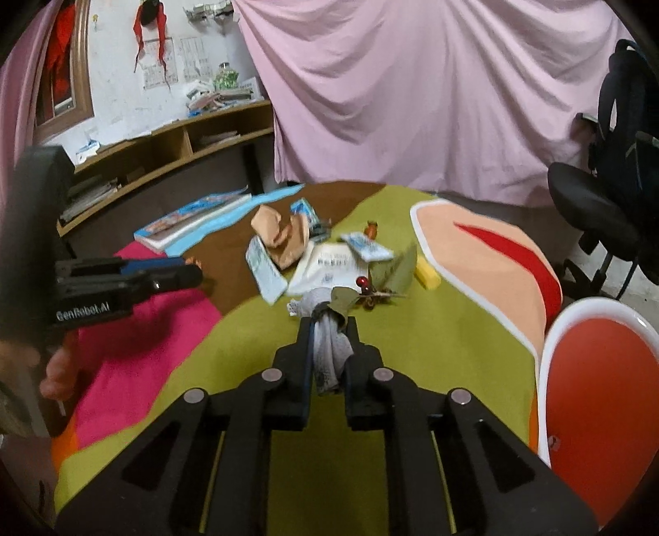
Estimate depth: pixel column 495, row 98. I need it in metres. 0.603 m
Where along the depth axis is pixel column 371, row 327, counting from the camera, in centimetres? 15.0 cm
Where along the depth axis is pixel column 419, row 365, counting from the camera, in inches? 4.9 in
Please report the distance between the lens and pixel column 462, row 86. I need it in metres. 0.647 m
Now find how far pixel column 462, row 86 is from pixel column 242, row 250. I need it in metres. 0.940 m
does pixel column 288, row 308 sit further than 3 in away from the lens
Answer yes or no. Yes
